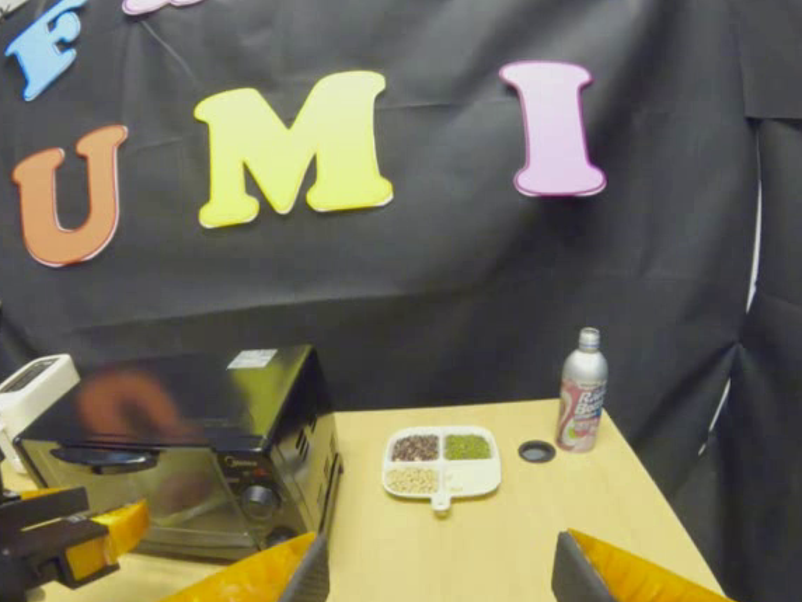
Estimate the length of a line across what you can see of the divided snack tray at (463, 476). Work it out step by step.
Physical span ~ 16.2 cm
Edge pixels: (382, 468), (501, 468)
Span in the image = 501 - 382 = 119 px
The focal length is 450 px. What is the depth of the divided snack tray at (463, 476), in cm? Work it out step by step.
Depth = focal length * physical span / span in the image = 450 * 16.2 / 119 = 61.3 cm
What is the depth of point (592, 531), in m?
0.472
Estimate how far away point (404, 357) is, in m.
0.791
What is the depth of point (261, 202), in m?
0.658
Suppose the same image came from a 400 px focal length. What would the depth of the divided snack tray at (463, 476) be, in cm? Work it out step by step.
Depth = focal length * physical span / span in the image = 400 * 16.2 / 119 = 54.5 cm
